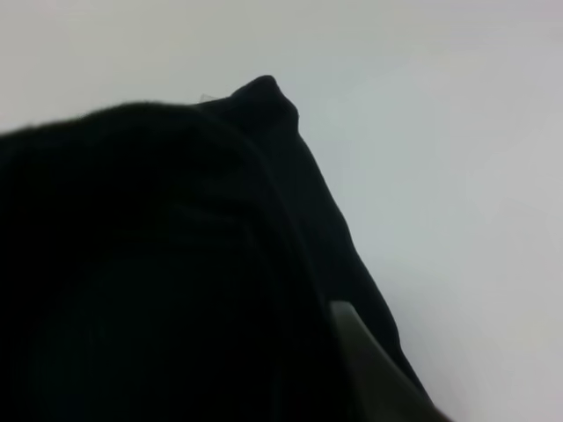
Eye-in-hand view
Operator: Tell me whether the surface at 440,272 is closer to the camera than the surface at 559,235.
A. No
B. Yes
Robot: B
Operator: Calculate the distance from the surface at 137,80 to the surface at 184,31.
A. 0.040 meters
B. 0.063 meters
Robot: A
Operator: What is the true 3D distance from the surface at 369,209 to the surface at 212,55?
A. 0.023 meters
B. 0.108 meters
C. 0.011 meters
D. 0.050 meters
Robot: B
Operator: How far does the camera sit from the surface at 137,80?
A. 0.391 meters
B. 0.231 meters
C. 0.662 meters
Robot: B
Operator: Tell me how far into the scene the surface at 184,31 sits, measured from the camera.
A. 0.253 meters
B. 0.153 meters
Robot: A
